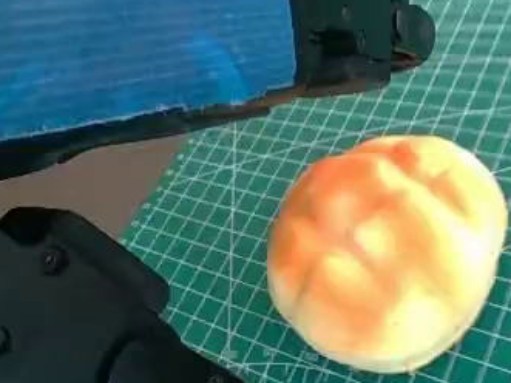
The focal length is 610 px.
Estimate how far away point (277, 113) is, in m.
0.283
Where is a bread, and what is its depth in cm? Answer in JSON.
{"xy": [385, 252], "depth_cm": 16.7}
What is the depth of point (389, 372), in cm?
19.3
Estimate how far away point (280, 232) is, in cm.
18.9
